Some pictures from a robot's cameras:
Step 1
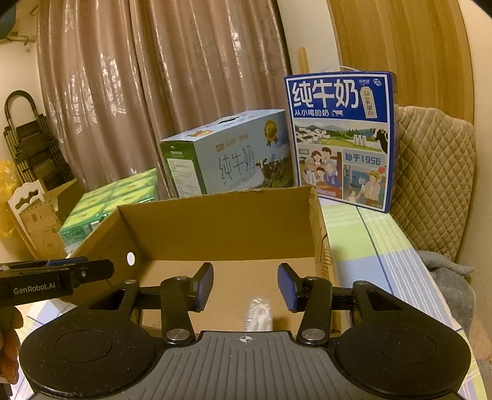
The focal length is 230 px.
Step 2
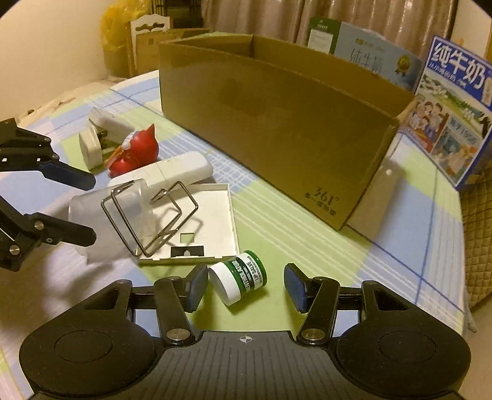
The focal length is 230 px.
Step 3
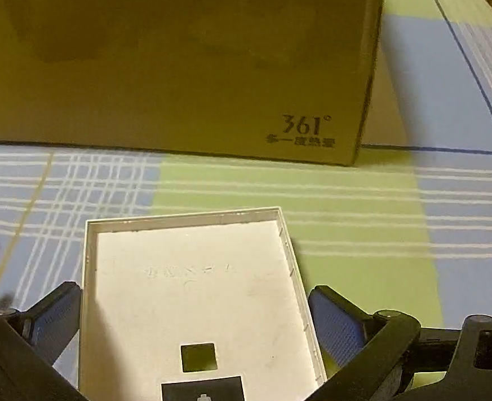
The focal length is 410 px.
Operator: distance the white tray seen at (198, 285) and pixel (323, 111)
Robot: 10.9 centimetres.
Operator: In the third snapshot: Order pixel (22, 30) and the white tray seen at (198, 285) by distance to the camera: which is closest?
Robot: The white tray seen at (198, 285).
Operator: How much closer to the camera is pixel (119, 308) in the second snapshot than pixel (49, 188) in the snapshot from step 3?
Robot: 16.8 centimetres.
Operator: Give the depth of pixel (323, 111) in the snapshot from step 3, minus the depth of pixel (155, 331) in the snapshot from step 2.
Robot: 7.4 centimetres.
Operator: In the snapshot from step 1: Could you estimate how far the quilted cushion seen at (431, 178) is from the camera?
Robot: 46.3 centimetres.
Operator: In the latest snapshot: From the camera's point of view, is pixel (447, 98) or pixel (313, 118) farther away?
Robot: Pixel (447, 98).
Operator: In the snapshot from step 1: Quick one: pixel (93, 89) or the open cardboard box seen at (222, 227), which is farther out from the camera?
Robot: Pixel (93, 89).
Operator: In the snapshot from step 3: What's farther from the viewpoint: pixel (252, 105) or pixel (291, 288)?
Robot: Pixel (252, 105).
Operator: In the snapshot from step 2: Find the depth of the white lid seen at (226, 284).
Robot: 14.2 centimetres.
